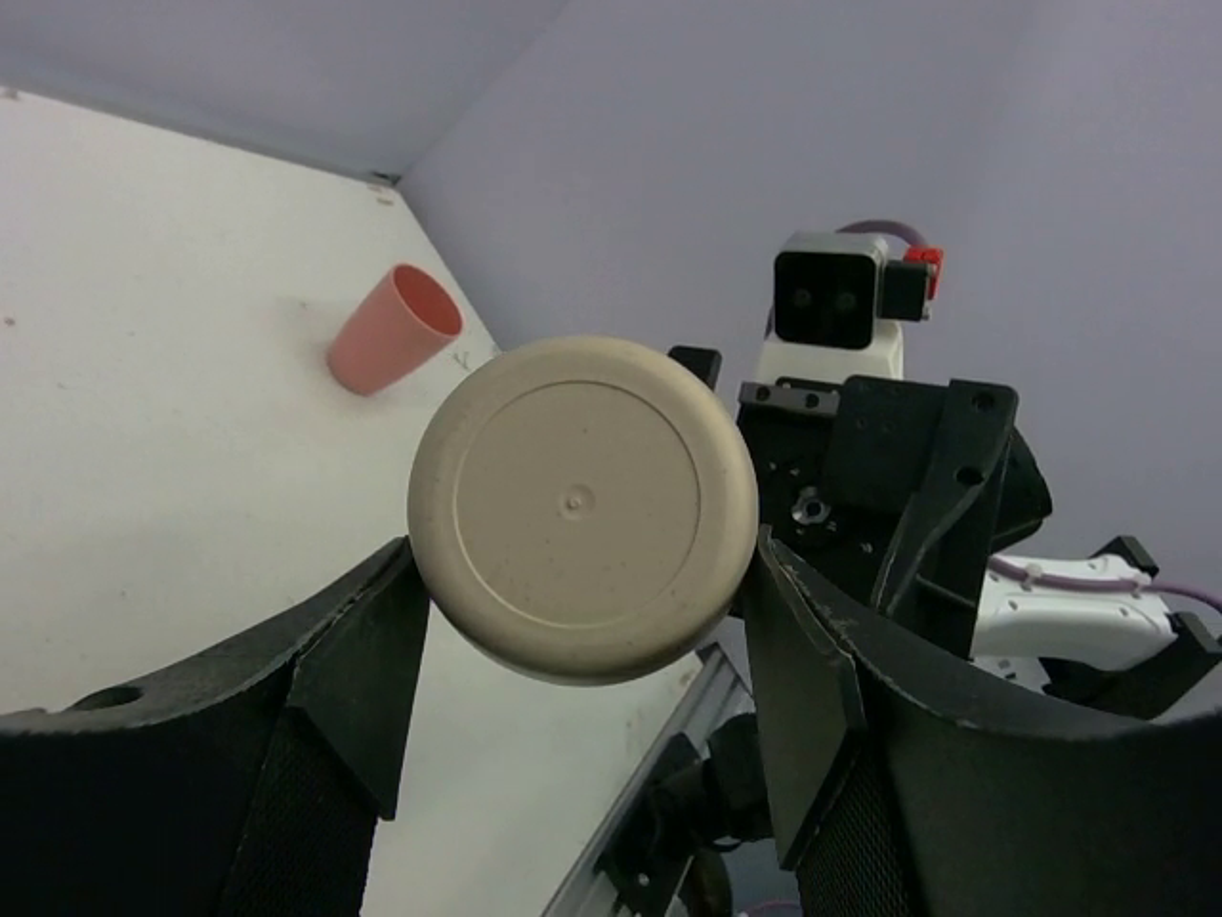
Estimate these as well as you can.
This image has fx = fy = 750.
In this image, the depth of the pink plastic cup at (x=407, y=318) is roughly 23.4 inches.
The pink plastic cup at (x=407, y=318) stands 4.1 inches high.
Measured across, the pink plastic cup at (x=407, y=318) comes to 2.6 inches.
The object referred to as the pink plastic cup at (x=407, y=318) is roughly 4.7 inches long.
